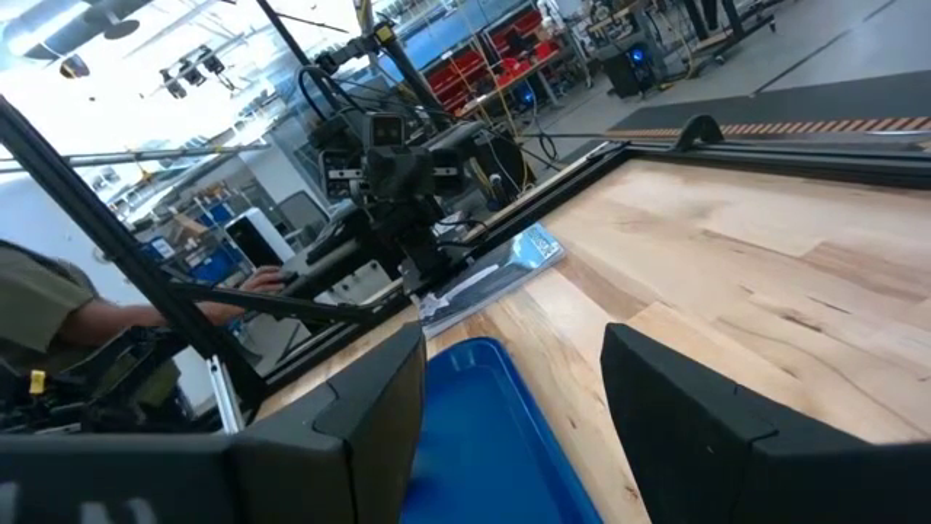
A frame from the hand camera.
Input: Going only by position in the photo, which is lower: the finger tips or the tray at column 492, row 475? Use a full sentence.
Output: In the photo, the tray at column 492, row 475 appears lower than the finger tips.
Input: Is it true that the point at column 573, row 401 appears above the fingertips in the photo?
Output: No.
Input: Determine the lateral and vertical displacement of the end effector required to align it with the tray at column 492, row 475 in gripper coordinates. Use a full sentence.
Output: Aligning the claw with the tray at column 492, row 475 in the gripper's own frame takes 0.003 m to the right and 0.212 m down.
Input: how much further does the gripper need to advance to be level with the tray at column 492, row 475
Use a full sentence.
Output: Ignoring sideways offset, the tray at column 492, row 475 is ahead of the fingertips along the tool axis by 0.178 m.
